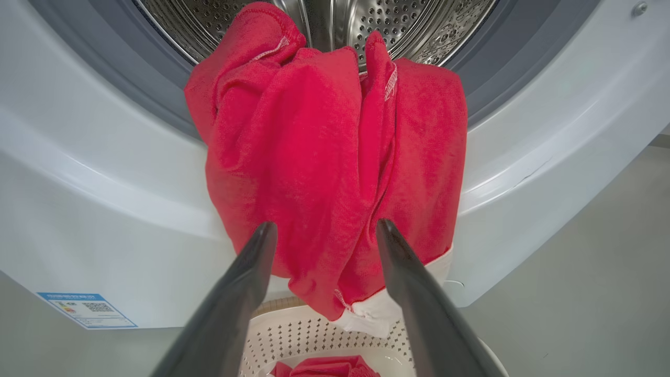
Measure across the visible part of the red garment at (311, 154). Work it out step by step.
Physical size: about 21.7 cm
Edges: (185, 87), (454, 231)
Size in the image = sqrt((454 - 185)^2 + (231 - 87)^2) = 305 px
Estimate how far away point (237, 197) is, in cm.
16.0
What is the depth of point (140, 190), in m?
0.187
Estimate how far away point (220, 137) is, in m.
0.144
